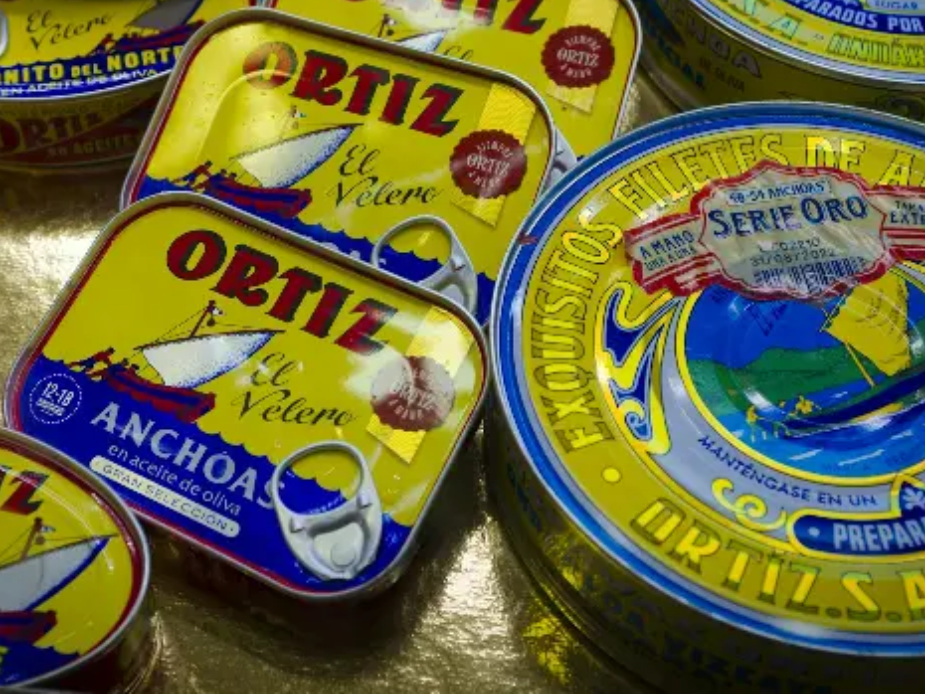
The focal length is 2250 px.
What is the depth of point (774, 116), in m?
0.637
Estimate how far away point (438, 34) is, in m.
0.674
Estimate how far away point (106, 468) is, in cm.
56.8
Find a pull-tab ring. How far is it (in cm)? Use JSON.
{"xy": [337, 525], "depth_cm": 55.7}
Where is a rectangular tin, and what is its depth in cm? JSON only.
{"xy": [253, 394], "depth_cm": 57.9}
